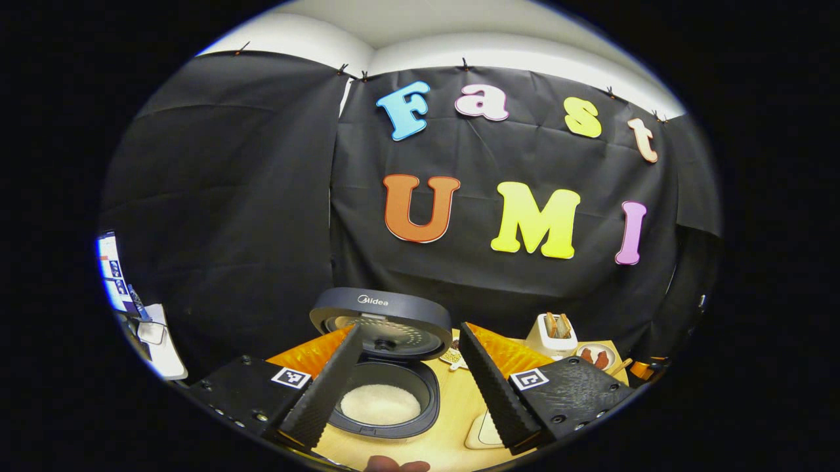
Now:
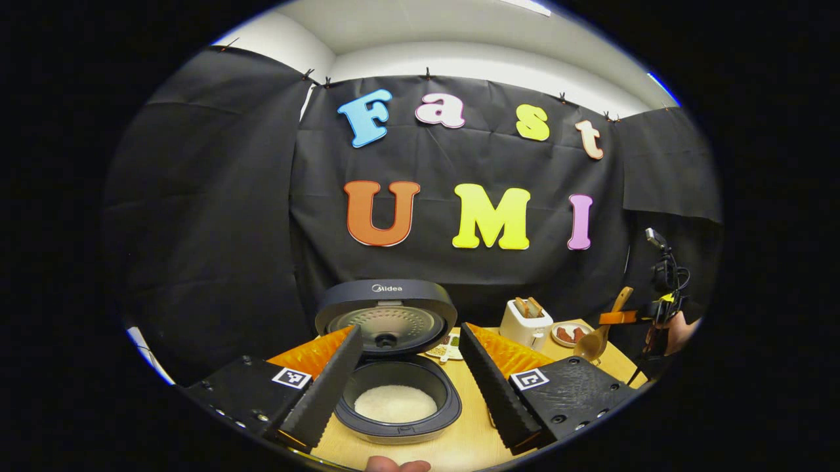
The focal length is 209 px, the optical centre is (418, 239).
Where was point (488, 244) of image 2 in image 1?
[529, 249]
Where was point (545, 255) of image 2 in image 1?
[589, 268]
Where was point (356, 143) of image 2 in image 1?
[395, 136]
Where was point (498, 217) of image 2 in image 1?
[543, 220]
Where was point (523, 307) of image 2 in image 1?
[552, 323]
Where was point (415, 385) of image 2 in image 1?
[406, 387]
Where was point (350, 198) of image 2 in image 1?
[388, 191]
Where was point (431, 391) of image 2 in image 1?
[418, 395]
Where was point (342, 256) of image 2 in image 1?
[378, 249]
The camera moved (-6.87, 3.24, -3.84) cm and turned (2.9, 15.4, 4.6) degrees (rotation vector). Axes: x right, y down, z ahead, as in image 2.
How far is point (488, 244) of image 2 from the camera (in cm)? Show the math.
Match in image 1: (529, 249)
Lens distortion: too large to triangulate
Depth by eye: about 81.2 cm
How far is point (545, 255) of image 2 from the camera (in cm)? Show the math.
Match in image 1: (589, 268)
Lens distortion: too large to triangulate
Depth by eye: about 80.3 cm
